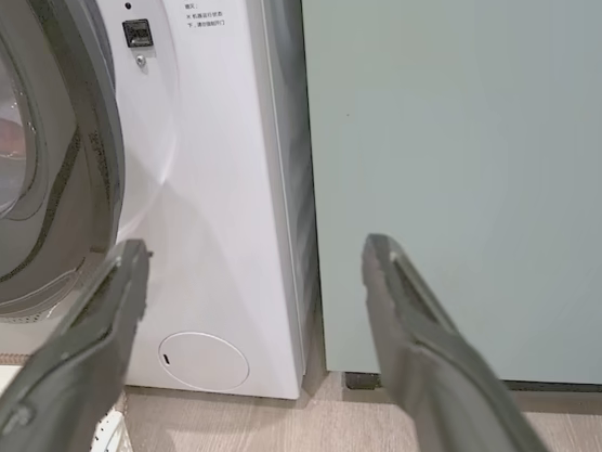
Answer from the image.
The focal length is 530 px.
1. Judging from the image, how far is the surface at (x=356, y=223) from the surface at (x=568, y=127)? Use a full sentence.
As the crow flies, the surface at (x=356, y=223) to the surface at (x=568, y=127) is 18.8 centimetres.
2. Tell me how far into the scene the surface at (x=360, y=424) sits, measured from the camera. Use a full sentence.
In this image, the depth of the surface at (x=360, y=424) is roughly 67.0 centimetres.
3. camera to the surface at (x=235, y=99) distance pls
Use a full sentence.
In this image, the depth of the surface at (x=235, y=99) is roughly 41.9 centimetres.
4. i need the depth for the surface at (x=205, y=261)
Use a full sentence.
The depth at the surface at (x=205, y=261) is 53.6 centimetres.
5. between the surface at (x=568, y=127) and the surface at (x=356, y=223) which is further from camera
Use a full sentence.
Of the surface at (x=568, y=127) and the surface at (x=356, y=223), the one sitting further away is the surface at (x=356, y=223).
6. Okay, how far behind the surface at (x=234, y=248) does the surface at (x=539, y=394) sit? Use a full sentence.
The range offset of the surface at (x=539, y=394) beyond the surface at (x=234, y=248) is 17.1 centimetres.
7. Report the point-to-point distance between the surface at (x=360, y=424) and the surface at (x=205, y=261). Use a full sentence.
The distance from the surface at (x=360, y=424) to the surface at (x=205, y=261) is 29.3 centimetres.
